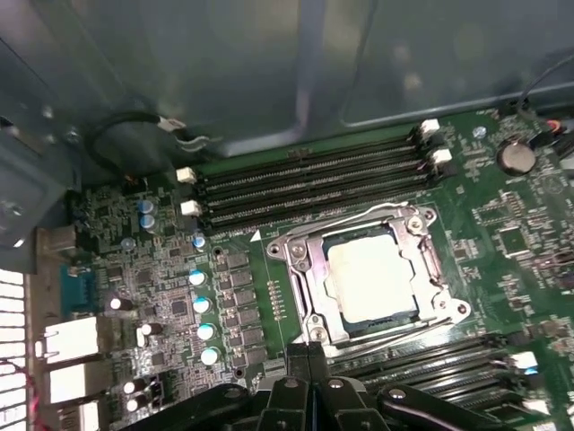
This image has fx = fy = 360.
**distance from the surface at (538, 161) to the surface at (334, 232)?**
~143 mm

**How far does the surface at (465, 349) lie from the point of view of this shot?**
~188 mm

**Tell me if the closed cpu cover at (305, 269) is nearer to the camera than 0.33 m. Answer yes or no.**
yes

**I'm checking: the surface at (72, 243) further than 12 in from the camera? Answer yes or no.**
no

